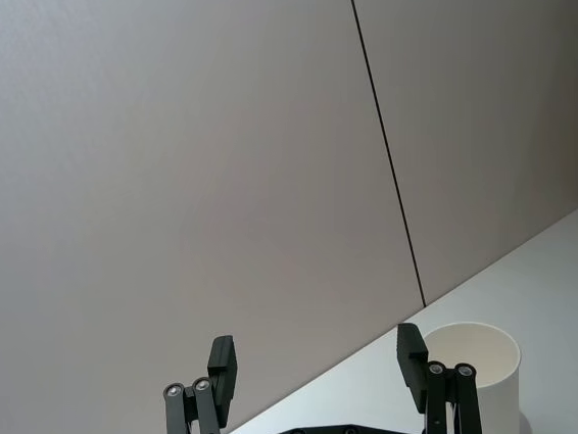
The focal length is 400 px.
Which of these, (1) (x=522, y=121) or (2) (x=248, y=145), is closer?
(2) (x=248, y=145)

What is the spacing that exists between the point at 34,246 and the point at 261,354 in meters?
0.285

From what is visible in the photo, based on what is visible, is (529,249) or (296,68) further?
(529,249)

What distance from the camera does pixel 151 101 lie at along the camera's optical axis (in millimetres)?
414

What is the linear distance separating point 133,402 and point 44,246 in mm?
198

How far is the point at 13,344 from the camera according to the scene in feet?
1.282

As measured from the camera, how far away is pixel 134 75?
403 mm

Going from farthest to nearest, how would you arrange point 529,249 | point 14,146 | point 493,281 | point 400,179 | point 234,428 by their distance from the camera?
1. point 529,249
2. point 493,281
3. point 400,179
4. point 234,428
5. point 14,146

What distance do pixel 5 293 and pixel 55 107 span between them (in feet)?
0.591

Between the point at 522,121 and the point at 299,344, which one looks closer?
the point at 299,344

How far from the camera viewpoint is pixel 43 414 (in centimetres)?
41.2

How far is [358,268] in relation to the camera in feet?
1.841

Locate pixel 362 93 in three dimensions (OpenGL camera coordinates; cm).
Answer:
(9.6, 16.2, -52.1)

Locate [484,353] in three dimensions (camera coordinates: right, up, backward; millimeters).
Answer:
(188, -132, -382)

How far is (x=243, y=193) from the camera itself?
18.58 inches

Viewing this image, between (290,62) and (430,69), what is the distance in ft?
0.716

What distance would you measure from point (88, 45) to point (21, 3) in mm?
58

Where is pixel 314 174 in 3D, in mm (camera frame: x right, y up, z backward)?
(32, 54, -508)

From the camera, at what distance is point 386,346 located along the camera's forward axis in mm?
564

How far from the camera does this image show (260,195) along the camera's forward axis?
48.2 centimetres

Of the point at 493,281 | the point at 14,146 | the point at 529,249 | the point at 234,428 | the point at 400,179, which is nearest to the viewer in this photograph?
the point at 14,146

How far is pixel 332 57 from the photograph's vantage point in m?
0.495

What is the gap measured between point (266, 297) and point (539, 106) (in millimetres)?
564
